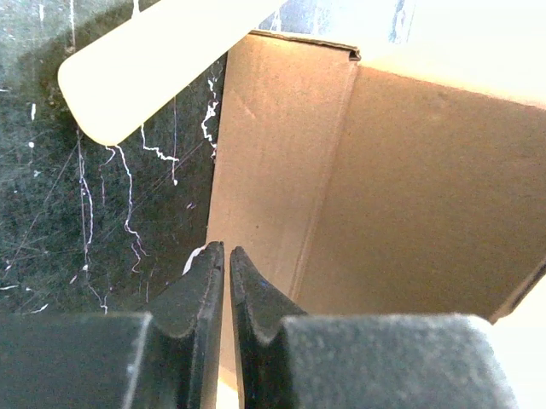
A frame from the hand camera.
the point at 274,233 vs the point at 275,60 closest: The point at 275,60
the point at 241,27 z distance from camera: 12.6 centimetres
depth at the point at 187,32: 10.1 centimetres
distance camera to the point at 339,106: 13.2 centimetres
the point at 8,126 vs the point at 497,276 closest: The point at 8,126
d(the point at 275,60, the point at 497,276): 10.4 centimetres
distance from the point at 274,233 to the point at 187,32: 9.0 centimetres
